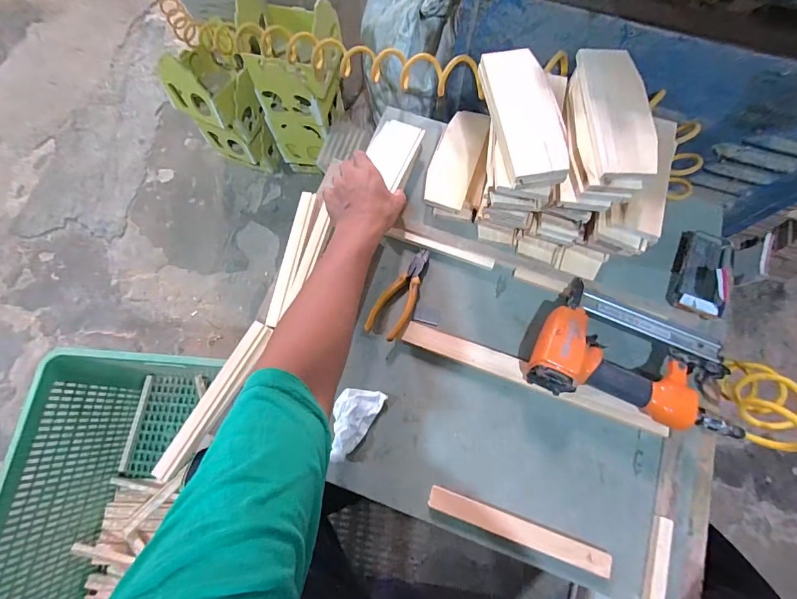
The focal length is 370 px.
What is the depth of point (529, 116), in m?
0.428
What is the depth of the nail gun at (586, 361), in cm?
50.7
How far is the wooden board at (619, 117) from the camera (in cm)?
43.9
